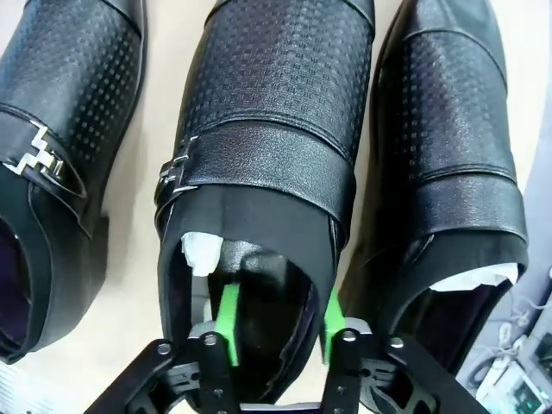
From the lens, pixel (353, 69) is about 12 centimetres away.
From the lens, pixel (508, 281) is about 12 centimetres away.
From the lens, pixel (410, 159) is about 13 centimetres away.
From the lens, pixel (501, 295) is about 12 centimetres away.
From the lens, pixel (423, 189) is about 12 centimetres away.
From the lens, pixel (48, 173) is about 11 centimetres away.
